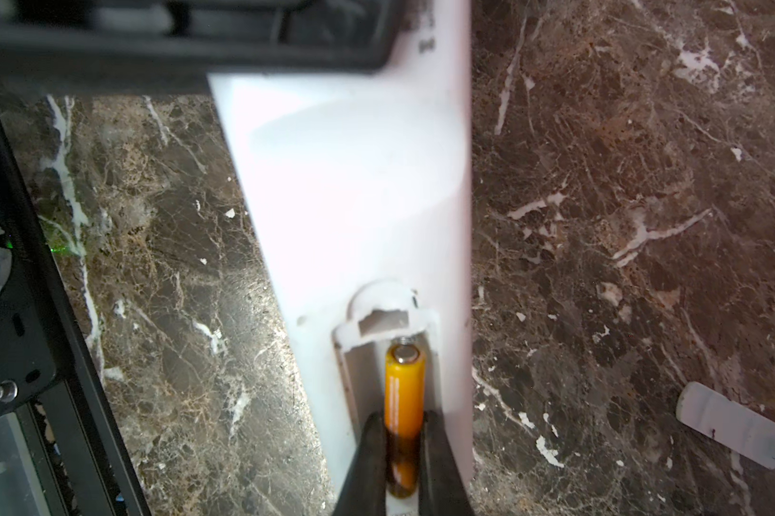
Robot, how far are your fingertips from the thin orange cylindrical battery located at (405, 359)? Estimated at 3.3 centimetres.
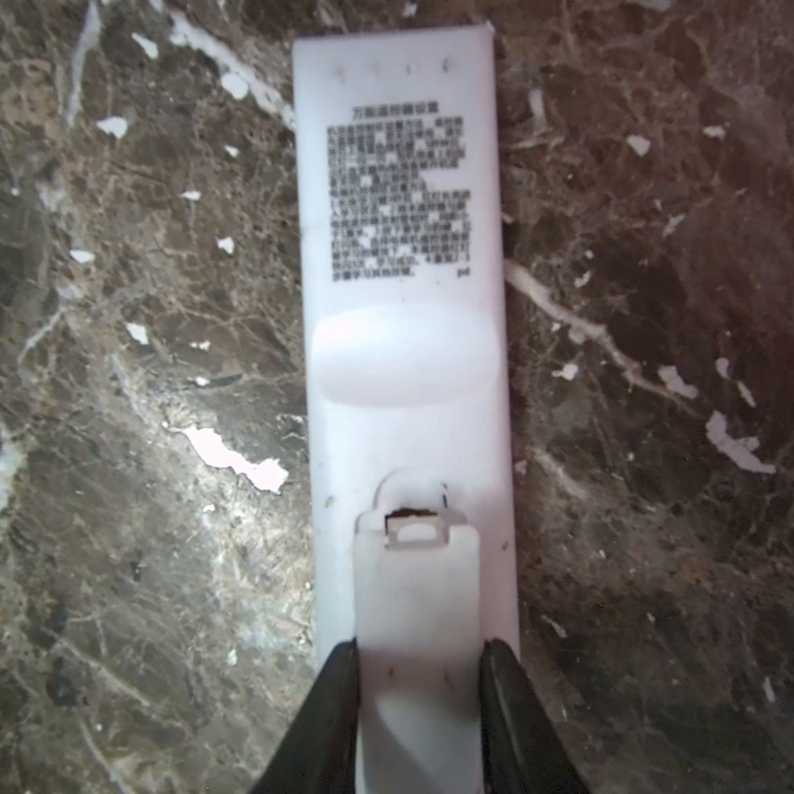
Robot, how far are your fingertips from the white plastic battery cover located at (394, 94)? Estimated at 11.9 centimetres.
